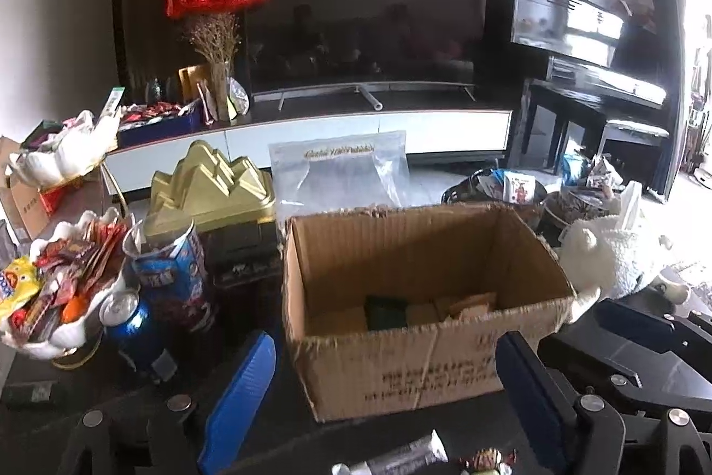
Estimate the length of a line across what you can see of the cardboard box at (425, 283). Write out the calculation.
Actual span ≈ 19.9 cm
Edges: (416, 208), (440, 402)
Apparent span = √((440 − 416)² + (402 − 208)²) = 195 px
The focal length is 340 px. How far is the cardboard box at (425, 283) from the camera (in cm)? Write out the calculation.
Depth = focal length × actual span / apparent span = 340 × 19.9 / 195 = 34.7 cm
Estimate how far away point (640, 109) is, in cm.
149.0
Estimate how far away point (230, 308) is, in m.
0.400
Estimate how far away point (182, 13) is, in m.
0.997
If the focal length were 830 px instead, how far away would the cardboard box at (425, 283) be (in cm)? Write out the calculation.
Depth = focal length × actual span / apparent span = 830 × 19.9 / 195 = 84.7 cm
